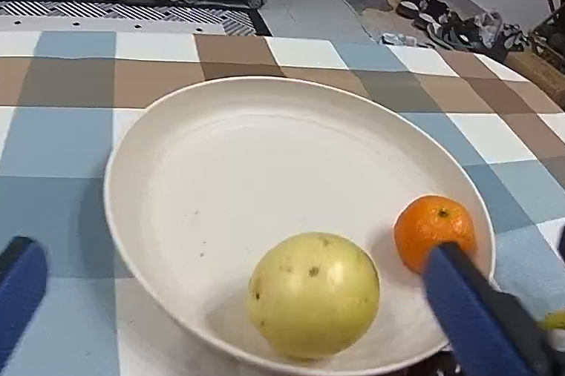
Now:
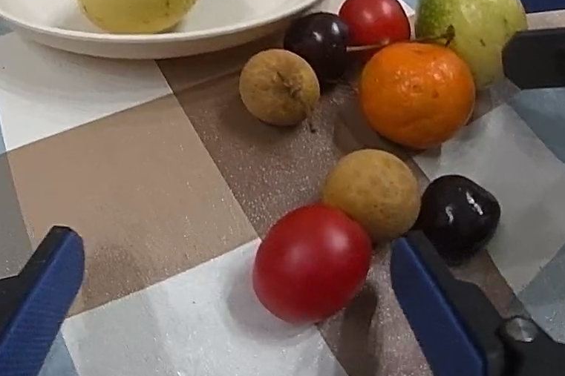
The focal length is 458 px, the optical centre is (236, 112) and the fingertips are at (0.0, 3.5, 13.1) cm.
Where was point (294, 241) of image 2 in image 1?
out of view
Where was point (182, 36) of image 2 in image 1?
[326, 372]
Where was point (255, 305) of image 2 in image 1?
out of view
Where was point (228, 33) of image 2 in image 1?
[368, 374]
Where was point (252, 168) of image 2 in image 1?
out of view
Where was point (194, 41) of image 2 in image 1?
out of view
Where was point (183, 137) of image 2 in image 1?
out of view
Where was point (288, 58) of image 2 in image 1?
out of view
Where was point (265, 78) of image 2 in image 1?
out of view
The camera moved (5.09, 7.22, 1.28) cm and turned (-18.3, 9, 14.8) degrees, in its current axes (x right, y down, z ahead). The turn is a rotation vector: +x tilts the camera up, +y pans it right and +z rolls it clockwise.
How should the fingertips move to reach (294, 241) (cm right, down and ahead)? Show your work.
Same point in image 1: out of view, so can't triangulate
Depth by eye ≈ 13.2 cm
Right of the camera ≈ 1.7 cm
Down from the camera ≈ 3.9 cm
Offset = (right, down, depth) - fingertips = (1.7, 3.9, 13.2) - (0.0, 3.5, 13.1) = (1.7, 0.4, 0.1) cm
If I closed now, would that point be between the fingertips? yes
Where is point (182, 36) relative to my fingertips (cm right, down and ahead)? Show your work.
Same point in image 1: (326, 372)
Lens distortion: too large to triangulate
Depth by eye ≈ 18.1 cm
Right of the camera = (x - centre x) · depth / focal length = (182 - 236) · 18.1 / 458 = -2.1 cm
Down from the camera = (y - centre y) · depth / focal length = (36 - 112) · 18.1 / 458 = -3.0 cm
Offset = (right, down, depth) - fingertips = (-2.1, -3.0, 18.1) - (0.0, 3.5, 13.1) = (-2.1, -6.5, 5.0) cm
If I closed now, would that point be between the fingertips? no
